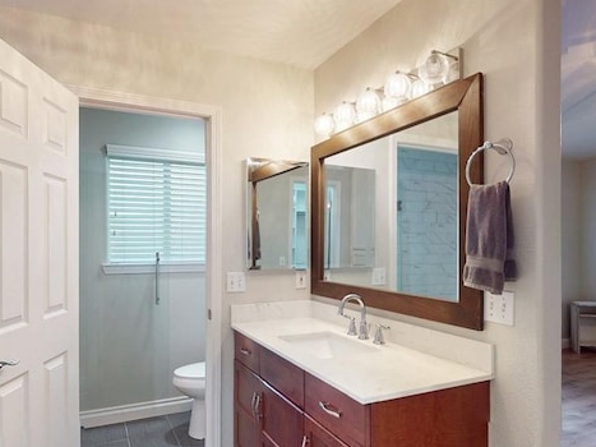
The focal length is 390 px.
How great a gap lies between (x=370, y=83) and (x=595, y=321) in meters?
5.29

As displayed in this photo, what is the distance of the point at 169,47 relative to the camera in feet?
7.12

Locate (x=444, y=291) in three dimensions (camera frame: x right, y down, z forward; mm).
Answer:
(588, 278, 1611)

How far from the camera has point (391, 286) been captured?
1897mm

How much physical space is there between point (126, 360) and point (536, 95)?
2982 millimetres

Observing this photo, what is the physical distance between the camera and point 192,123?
3.17 meters

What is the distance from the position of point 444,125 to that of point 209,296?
4.88ft

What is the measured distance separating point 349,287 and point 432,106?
99cm

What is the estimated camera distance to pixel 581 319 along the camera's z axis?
5386 mm

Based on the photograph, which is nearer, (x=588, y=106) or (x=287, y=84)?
(x=287, y=84)

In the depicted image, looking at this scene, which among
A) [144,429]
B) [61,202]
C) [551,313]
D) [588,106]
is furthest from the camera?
[588,106]

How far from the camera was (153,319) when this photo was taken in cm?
298

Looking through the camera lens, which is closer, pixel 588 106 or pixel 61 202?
pixel 61 202

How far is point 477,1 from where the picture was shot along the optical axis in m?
1.53

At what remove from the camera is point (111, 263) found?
2.86 metres

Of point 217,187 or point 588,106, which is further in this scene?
point 588,106

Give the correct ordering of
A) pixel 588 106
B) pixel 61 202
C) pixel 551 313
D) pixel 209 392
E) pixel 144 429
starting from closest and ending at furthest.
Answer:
pixel 551 313
pixel 61 202
pixel 209 392
pixel 144 429
pixel 588 106

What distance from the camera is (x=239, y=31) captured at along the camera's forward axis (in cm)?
209

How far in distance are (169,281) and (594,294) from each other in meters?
5.78

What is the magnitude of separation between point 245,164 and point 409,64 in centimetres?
101

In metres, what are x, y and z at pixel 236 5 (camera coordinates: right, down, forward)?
(-0.29, -1.02, 1.87)

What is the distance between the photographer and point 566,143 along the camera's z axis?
16.9 ft

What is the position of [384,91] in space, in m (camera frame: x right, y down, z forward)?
(0.40, -0.61, 1.89)
